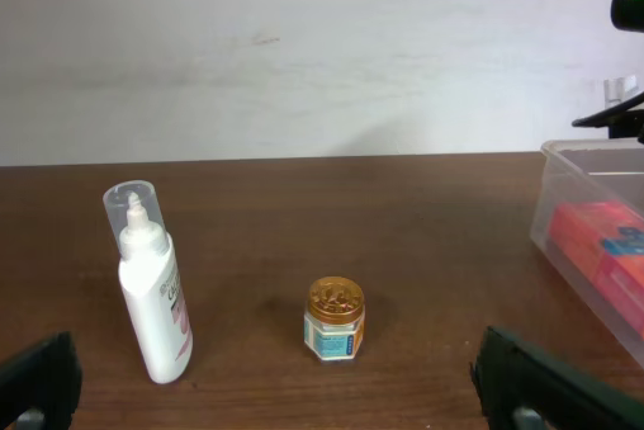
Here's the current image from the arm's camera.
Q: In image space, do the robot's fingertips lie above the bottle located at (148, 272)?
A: No.
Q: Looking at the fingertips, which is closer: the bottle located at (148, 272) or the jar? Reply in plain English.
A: It would be the bottle.
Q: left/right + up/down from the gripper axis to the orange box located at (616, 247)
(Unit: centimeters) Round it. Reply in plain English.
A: It's 25 centimeters to the right and 9 centimeters down in the gripper's frame.
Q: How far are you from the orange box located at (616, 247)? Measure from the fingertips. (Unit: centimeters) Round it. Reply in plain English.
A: Looks like 32 centimeters.
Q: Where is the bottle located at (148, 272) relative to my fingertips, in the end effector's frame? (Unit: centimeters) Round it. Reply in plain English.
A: The fingertips will meet the bottle located at (148, 272) after a gripper-frame move of 8 centimeters to the left, 7 centimeters down and 13 centimeters forward.
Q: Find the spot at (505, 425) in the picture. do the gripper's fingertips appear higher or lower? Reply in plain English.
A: In the picture, the gripper's fingertips appear higher than the spot at (505, 425).
